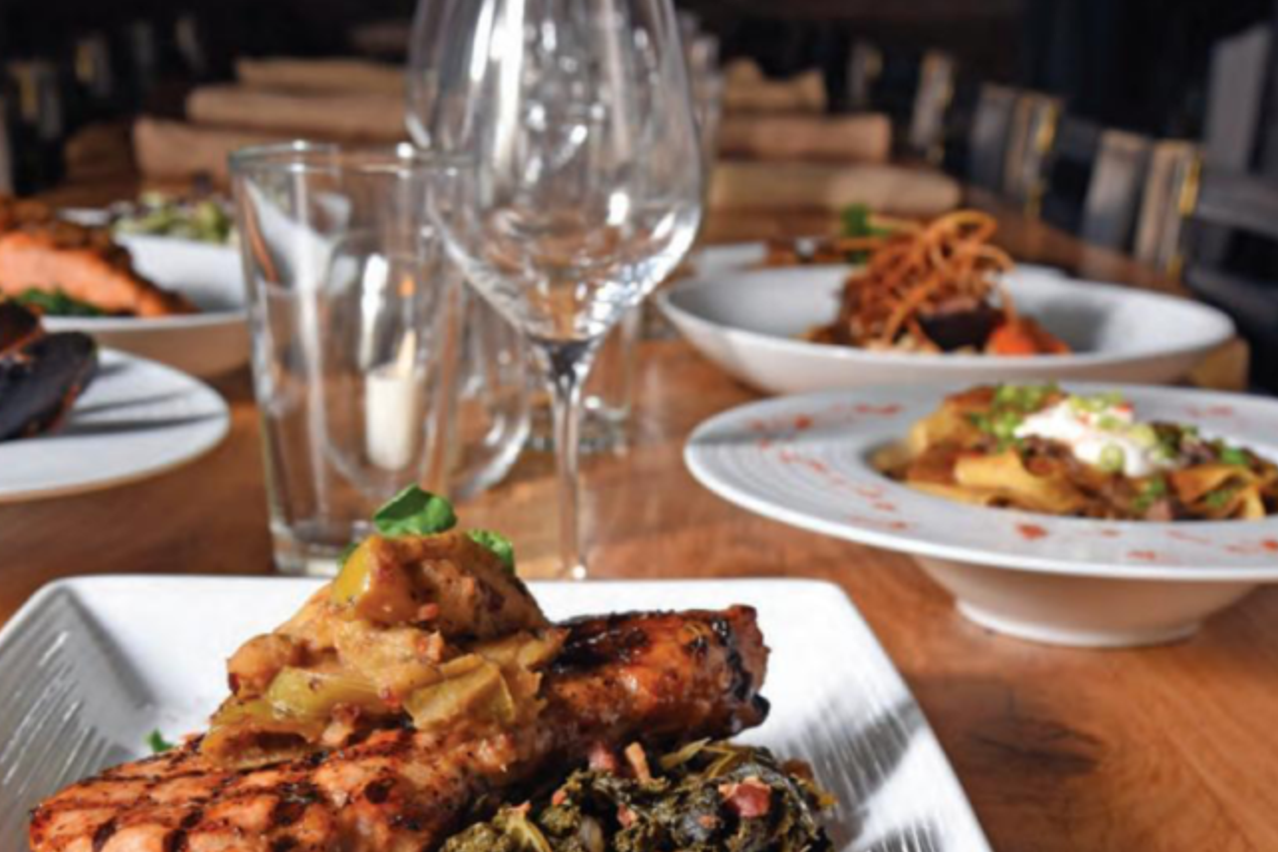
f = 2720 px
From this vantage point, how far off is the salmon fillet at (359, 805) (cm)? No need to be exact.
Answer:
61 centimetres.
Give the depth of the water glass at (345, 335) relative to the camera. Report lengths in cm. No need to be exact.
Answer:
86 centimetres.
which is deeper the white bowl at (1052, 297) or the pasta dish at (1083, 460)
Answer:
The white bowl.
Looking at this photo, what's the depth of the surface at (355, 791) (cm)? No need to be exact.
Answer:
61 centimetres.
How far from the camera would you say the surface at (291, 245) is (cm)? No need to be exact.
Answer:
83 centimetres.
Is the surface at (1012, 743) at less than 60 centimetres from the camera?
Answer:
No.
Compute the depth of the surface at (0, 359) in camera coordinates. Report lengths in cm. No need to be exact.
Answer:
82 centimetres.
